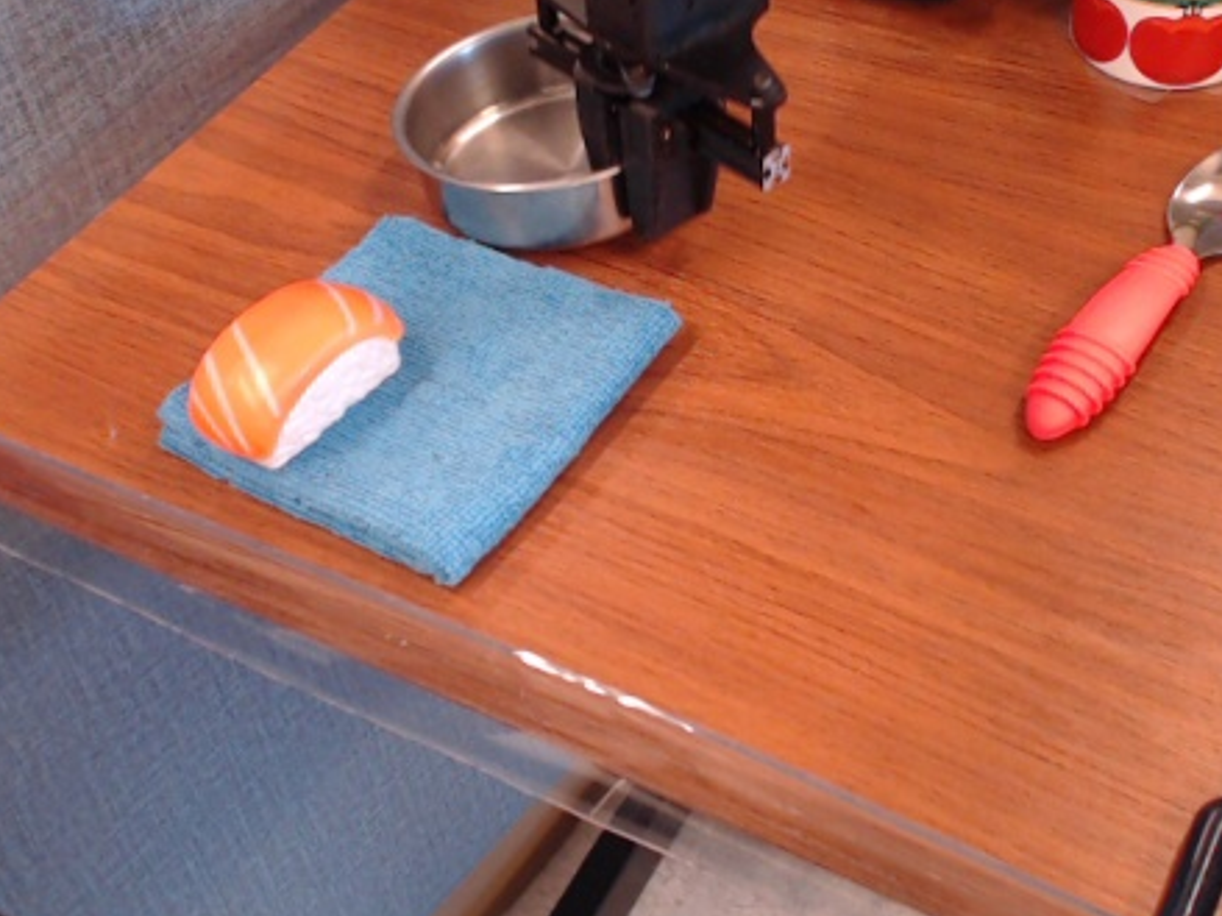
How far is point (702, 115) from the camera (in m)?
0.465
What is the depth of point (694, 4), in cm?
45.6
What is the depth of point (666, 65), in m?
0.452
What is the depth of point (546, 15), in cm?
49.9
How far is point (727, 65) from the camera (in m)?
0.450
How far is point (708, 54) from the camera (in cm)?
45.5
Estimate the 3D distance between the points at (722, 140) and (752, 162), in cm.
1.2
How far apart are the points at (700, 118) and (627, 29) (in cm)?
3.1
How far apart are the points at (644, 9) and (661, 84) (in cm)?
3.4
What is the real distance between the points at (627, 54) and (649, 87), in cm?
1.9
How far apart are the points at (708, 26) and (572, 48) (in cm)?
5.0
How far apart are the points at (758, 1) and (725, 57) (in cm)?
2.9
